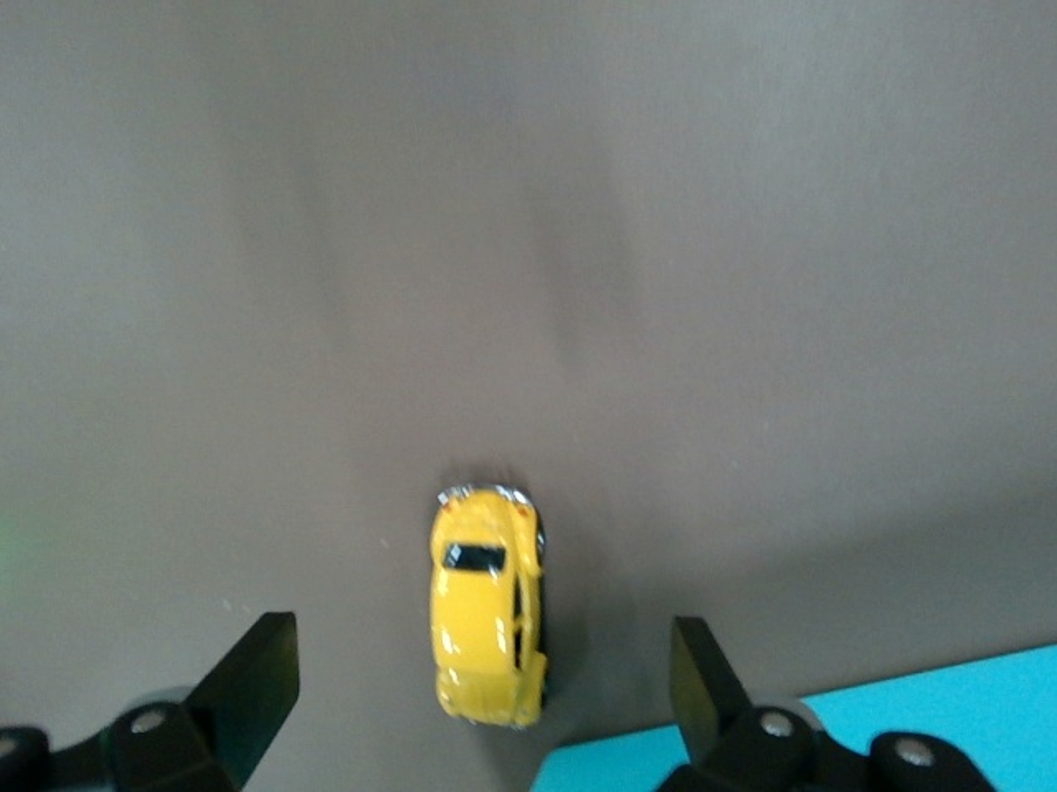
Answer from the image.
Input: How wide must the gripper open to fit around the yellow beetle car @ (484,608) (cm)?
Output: ~4.6 centimetres
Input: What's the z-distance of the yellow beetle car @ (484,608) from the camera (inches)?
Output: ~10.0 inches
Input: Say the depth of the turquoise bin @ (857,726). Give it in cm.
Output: ~24.1 centimetres
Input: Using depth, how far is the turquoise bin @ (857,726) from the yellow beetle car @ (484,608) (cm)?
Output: ~15.0 centimetres
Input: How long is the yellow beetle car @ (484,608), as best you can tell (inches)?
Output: ~4.0 inches
